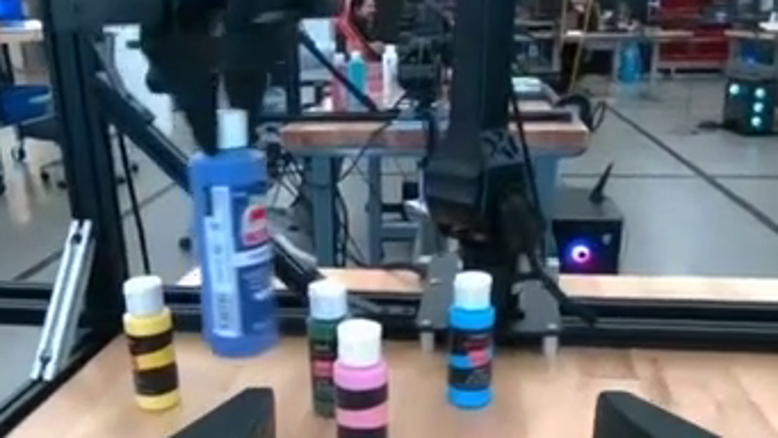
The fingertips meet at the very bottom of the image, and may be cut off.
Q: How far are the gripper fingertips from the pink bottle at 359,372?
A: 34.6cm from the fingertips.
Q: What is the depth gap between the gripper fingertips and the blue paint bottle at 227,174, along the approach direction only?
A: 36.3cm more.
Q: From the jaws, how far left or right is the blue paint bottle at 227,174?
A: 10.2cm left.
